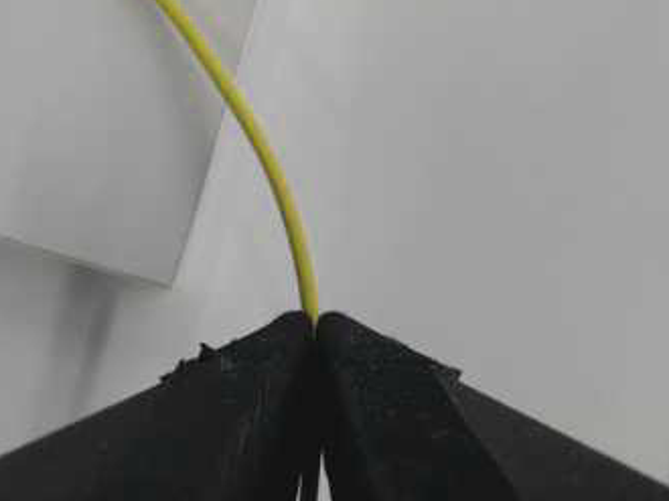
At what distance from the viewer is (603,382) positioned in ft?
0.697

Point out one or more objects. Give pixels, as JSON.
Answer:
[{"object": "solder", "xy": [238, 116]}]

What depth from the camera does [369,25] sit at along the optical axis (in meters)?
0.208

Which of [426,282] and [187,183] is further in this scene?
[426,282]

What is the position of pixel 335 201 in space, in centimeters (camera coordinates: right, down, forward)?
(0.0, -0.8, 20.7)

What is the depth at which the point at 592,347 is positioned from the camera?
0.696 ft

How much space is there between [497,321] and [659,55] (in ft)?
0.167

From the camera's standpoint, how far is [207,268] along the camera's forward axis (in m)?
0.204

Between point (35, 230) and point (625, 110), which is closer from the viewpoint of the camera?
point (35, 230)

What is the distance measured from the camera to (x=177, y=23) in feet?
0.583

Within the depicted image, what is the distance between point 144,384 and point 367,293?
0.038 m

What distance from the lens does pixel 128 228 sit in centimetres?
18.5

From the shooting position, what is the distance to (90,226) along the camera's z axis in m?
0.184

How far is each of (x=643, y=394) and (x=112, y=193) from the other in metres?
0.093

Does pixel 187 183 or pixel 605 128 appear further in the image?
pixel 605 128

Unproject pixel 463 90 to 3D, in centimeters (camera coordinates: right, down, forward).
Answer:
(2.1, -2.6, 21.0)

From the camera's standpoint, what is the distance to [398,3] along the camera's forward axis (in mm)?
208

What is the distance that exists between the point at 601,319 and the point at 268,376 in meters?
0.100
